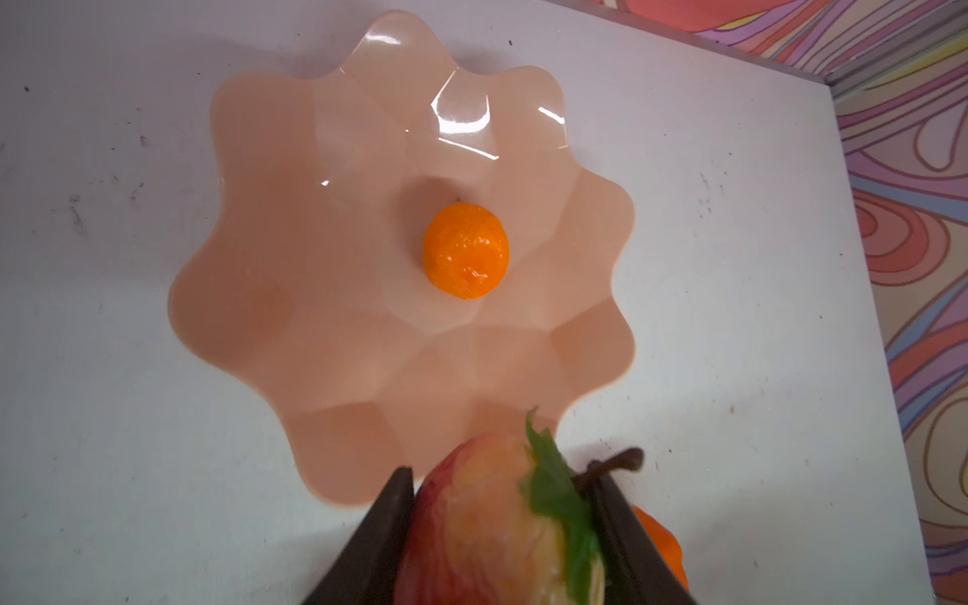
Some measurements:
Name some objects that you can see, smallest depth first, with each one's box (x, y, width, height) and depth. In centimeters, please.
1. pink scalloped bowl: [169, 11, 465, 493], 19.6 cm
2. orange fruit: [423, 203, 87, 96], 20.6 cm

